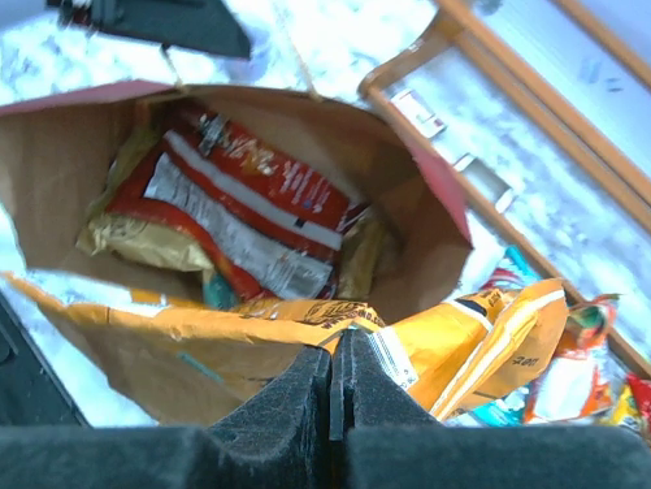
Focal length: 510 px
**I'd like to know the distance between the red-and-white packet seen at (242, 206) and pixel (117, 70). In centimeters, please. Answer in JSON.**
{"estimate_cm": 23.9}

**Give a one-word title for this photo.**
Packets

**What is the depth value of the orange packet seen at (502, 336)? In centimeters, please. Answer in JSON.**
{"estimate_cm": 16.1}

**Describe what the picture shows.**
A black gripper is at an orange-yellow packet beside an open brown paper bag with packets inside, on a marble-patterned surface with more packets off to the right.

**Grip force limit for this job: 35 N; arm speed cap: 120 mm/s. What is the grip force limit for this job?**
The grip force limit is 35 N.

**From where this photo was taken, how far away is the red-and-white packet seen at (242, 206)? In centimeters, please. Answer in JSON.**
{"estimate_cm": 52.8}

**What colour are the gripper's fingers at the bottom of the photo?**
The gripper's fingers are black.

